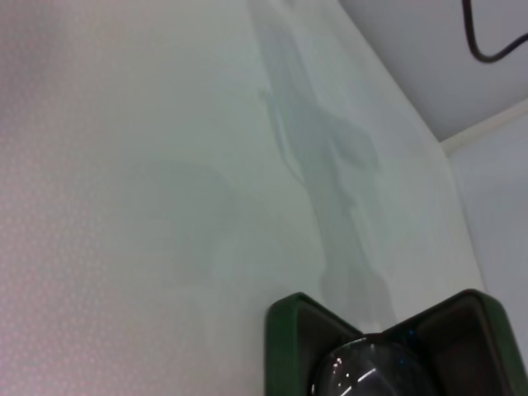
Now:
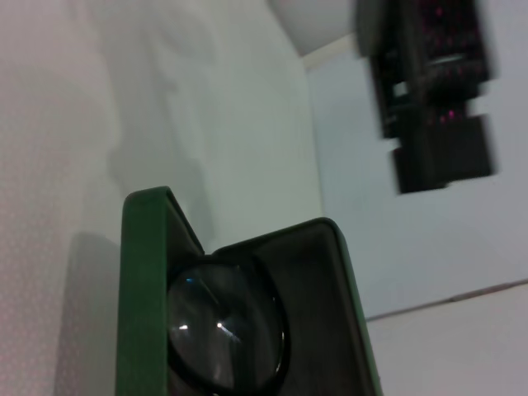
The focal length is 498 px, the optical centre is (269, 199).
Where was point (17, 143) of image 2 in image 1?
[279, 289]
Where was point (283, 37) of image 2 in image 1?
[421, 128]
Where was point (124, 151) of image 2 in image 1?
[340, 278]
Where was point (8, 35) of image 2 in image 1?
[258, 194]
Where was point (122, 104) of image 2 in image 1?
[331, 233]
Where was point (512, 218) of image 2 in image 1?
out of view
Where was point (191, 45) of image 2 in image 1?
[363, 161]
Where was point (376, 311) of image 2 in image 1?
out of view
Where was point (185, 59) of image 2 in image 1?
[361, 176]
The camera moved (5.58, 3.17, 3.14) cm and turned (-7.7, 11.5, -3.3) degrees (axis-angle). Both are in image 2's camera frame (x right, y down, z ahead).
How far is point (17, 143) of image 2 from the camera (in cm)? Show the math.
Match in image 1: (279, 289)
Lens distortion: small
Without the rotation = (279, 289) rotated by (7.7, -11.5, 3.3) degrees = (175, 219)
Shift in x = 175 - 17 = 158 px
Pixels from centre = 175 - 269 = -94 px
Depth = (focal length * move right - pixels from centre * move ahead) / shift = (498 * 5.58 - (-94) * 3.14) / 158 = (2778.84 - (-295.16)) / 158 = 3074 / 158 = 19.5 cm
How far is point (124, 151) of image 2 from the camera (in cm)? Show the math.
Match in image 1: (340, 278)
Lens distortion: small
Without the rotation = (340, 278) rotated by (7.7, -11.5, 3.3) degrees = (237, 211)
Shift in x = 237 - 124 = 113 px
Pixels from centre = 237 - 269 = -32 px
Depth = (focal length * move right - pixels from centre * move ahead) / shift = (498 * 5.58 - (-32) * 3.14) / 113 = (2778.84 - (-100.48)) / 113 = 2879.32 / 113 = 25.5 cm
